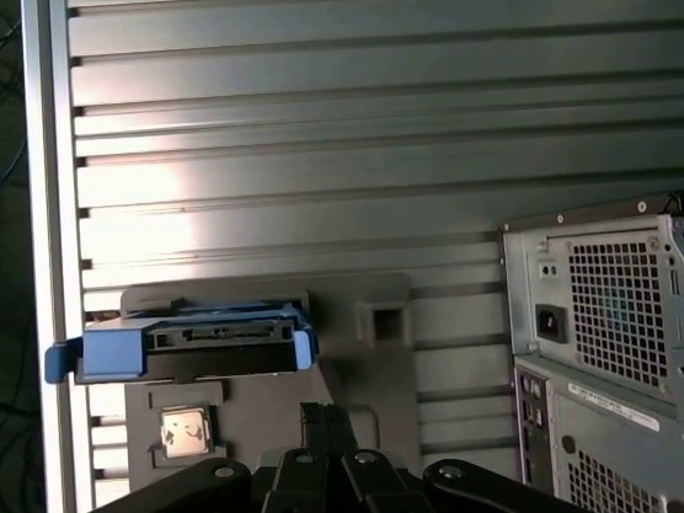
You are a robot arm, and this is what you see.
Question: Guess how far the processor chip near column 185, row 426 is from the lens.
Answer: Roughly 35.1 centimetres.

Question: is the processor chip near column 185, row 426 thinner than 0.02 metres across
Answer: no

